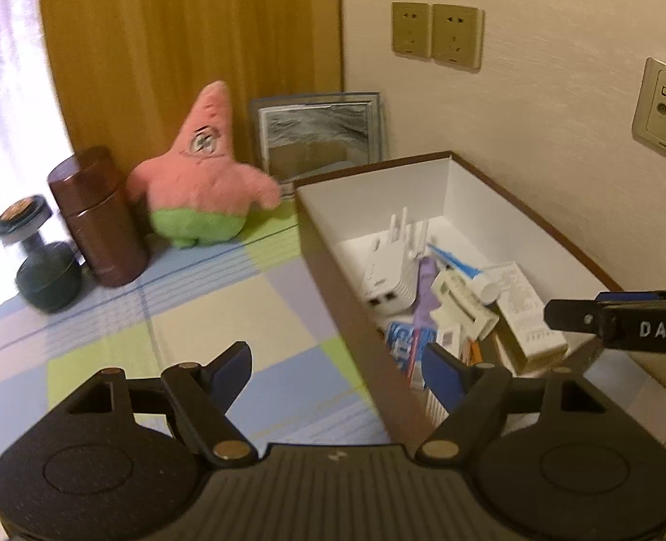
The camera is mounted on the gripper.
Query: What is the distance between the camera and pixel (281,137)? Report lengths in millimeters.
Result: 570 millimeters
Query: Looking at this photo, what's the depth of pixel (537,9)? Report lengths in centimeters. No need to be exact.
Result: 27 centimeters
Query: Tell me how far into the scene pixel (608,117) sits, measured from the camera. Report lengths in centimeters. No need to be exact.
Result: 26 centimeters
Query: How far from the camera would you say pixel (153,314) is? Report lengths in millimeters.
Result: 436 millimeters
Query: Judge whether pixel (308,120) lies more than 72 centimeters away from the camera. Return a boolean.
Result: false
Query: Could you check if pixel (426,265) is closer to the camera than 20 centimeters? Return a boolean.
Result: false
